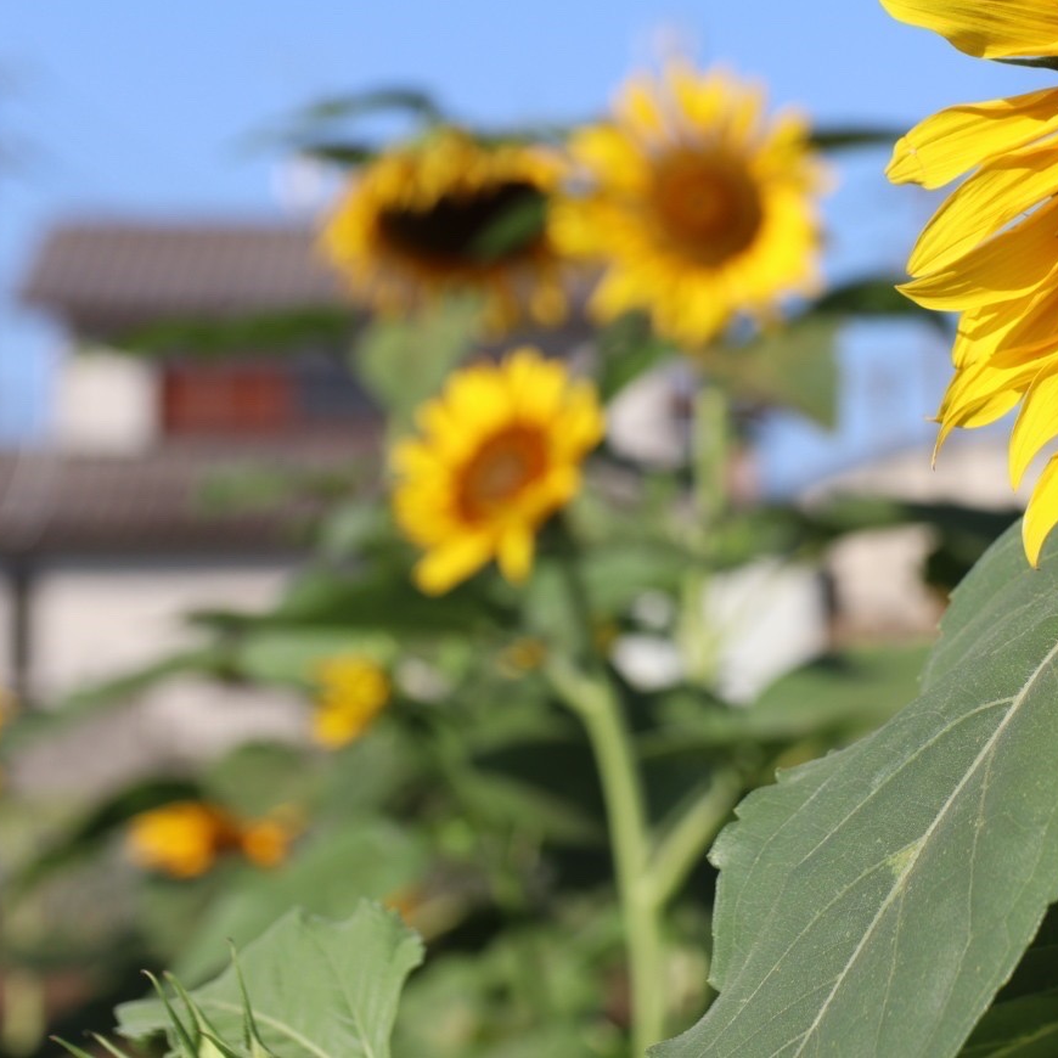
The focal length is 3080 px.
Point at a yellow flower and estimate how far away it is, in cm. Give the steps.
Location: (694, 204)
Opposite edges: (682, 65), (704, 344)
Size in pixels = √((704 - 682)² + (344 - 65)²) = 280 px
Actual size ≈ 16.9 cm
Distance = focal length × actual size / size in pixels = 3080 × 16.9 / 280 = 185.9 cm
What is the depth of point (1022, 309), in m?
0.83
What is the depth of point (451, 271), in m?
1.93
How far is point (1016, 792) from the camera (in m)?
0.74
